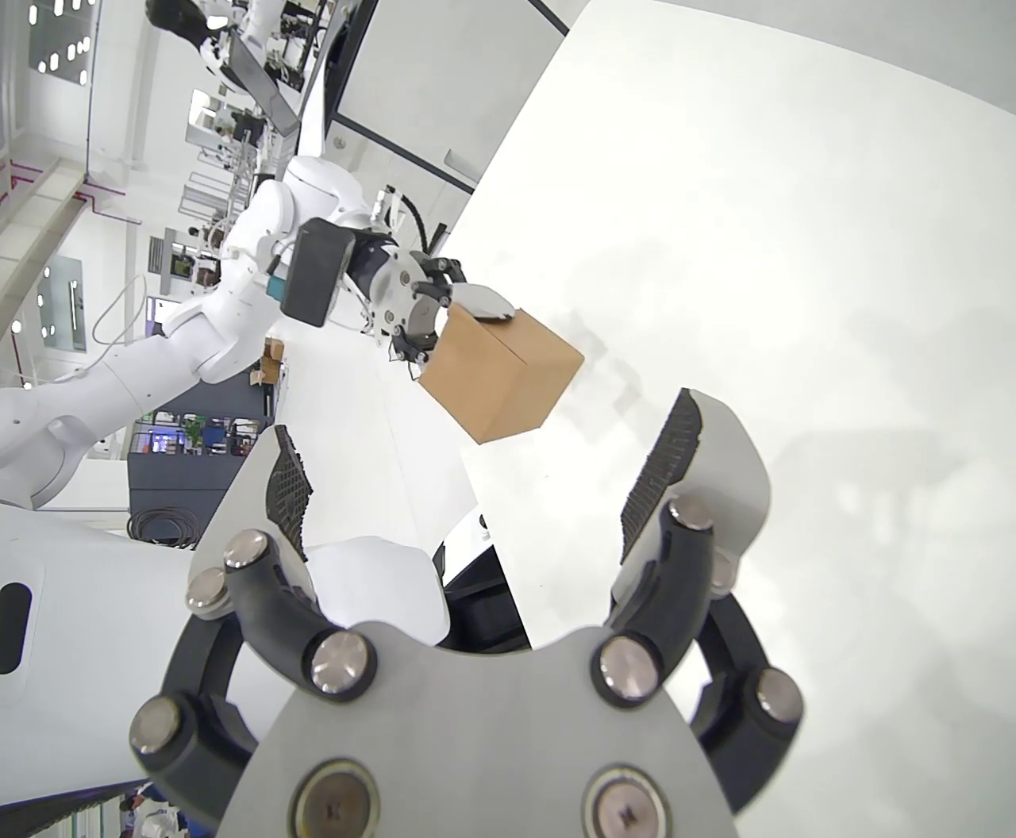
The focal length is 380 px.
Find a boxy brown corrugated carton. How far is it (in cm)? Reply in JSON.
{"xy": [498, 379], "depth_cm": 27.5}
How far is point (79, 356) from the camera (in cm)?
480.7
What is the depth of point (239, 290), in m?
0.39
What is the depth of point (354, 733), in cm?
4.8
